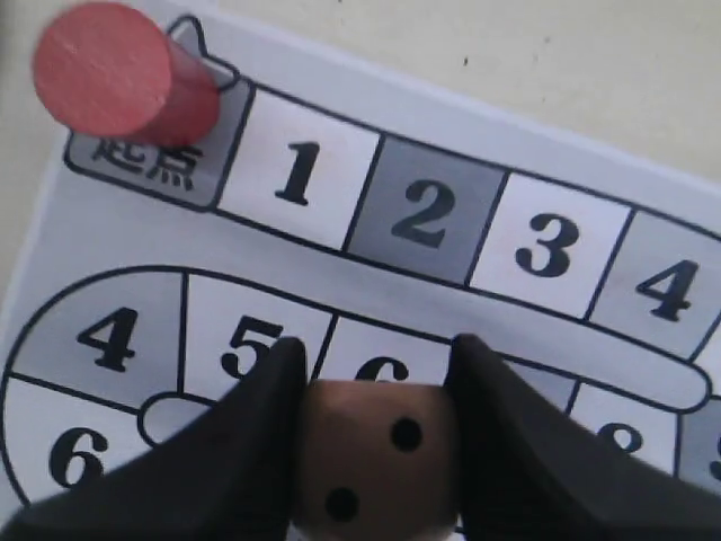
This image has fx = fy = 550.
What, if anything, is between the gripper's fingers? A light-coloured die with black dots is between the fingers.
If you measured from the camera, how much farther would pixel 39,144 be than pixel 251,462? 116 millimeters
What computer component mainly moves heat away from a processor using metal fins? A heat sink
Figure out the depth difference between pixel 692,308 and the closer pixel 561,432 126 millimeters
Which is at a greater distance from the camera, the die at 376,452 or pixel 221,319? Pixel 221,319
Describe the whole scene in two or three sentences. A printed board-game sheet with a winding track of numbered white and grey squares lies on a pale surface. A red cylindrical piece stands on the starting square at the top left. At the bottom, dark gripper fingers are around a light-coloured die with black dots.
What's the distance from my viewpoint to pixel 32,349? 193 millimeters
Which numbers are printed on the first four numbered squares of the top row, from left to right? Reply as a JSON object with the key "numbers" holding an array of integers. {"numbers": [1, 2, 3, 4]}
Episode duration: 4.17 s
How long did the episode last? 4.17 s
